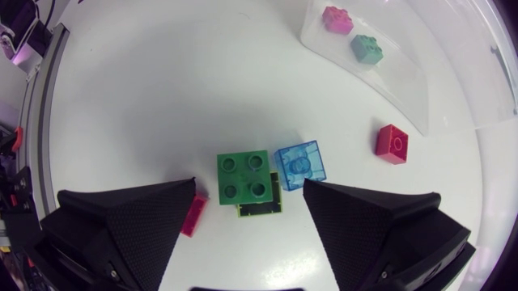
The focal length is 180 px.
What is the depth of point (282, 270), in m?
0.129
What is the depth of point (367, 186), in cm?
15.2
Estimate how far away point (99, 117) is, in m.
0.148
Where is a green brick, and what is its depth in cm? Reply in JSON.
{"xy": [244, 166], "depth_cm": 10.9}
